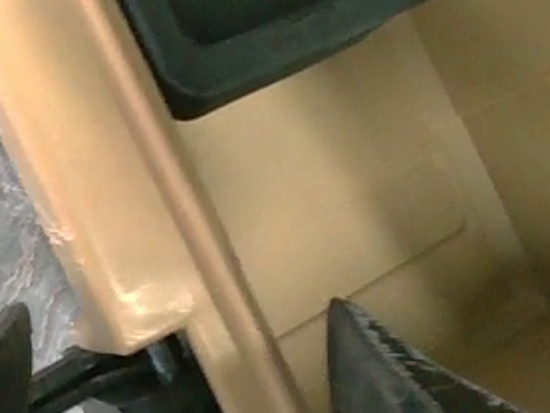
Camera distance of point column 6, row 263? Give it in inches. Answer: 11.2 inches
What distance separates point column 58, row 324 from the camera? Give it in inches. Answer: 11.3 inches
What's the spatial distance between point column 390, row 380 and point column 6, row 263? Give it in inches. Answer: 8.4 inches
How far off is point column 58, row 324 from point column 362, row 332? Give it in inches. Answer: 7.5 inches
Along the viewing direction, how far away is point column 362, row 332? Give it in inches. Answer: 5.0 inches
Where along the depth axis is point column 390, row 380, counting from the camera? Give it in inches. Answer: 4.1 inches
